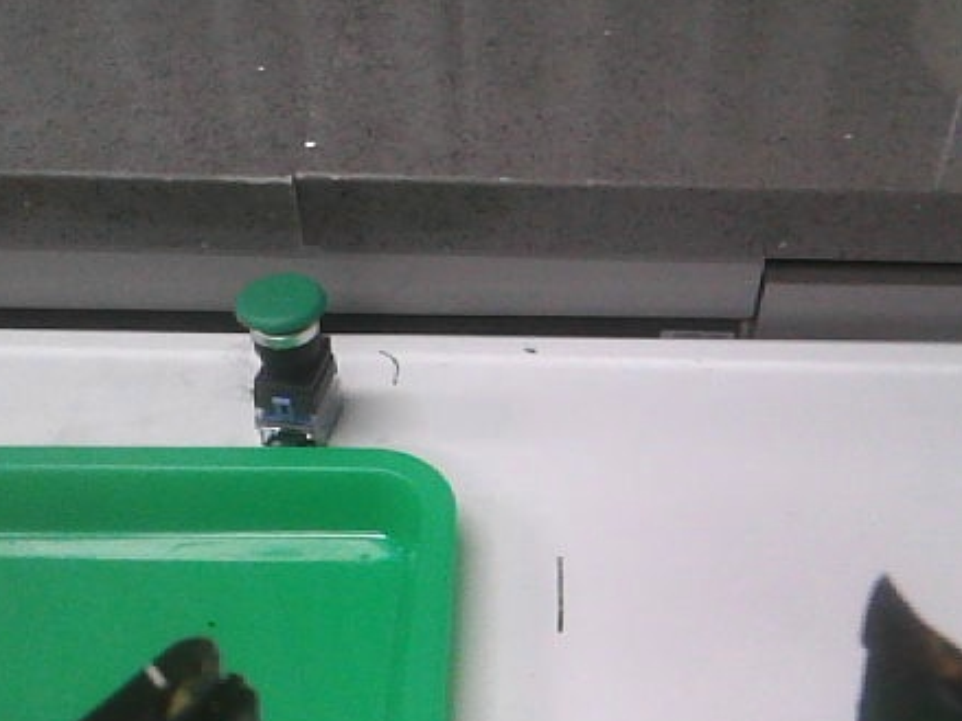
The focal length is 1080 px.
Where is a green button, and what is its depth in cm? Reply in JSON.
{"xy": [279, 305], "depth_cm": 45.8}
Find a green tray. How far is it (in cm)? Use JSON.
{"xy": [12, 579], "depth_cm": 43.9}
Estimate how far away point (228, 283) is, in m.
0.551
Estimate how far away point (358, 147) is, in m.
0.520
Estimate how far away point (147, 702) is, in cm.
9.6
